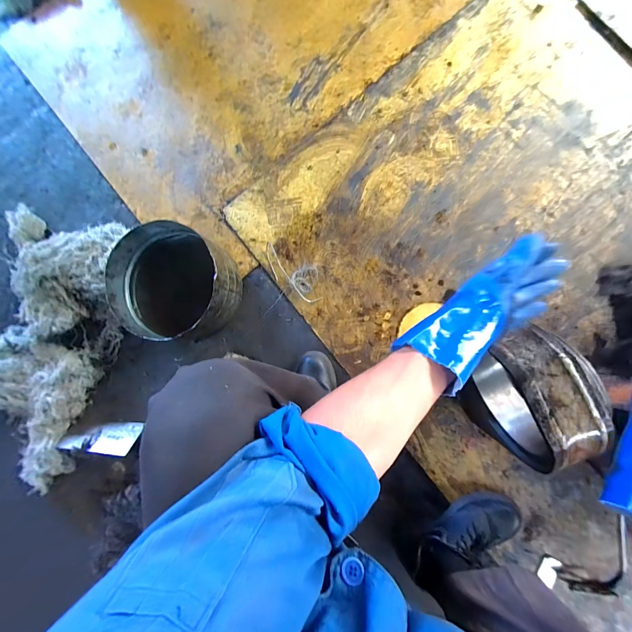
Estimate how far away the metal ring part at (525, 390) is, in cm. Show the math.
Edges: (486, 353), (608, 449)
True size: about 25.0 cm
Apparent size = sqrt((608 - 486)^2 + (449 - 353)^2) = 155 px
Focal length: about 300 px
Depth = focal length * true size / apparent size = 300 * 25.0 / 155 = 48.4 cm
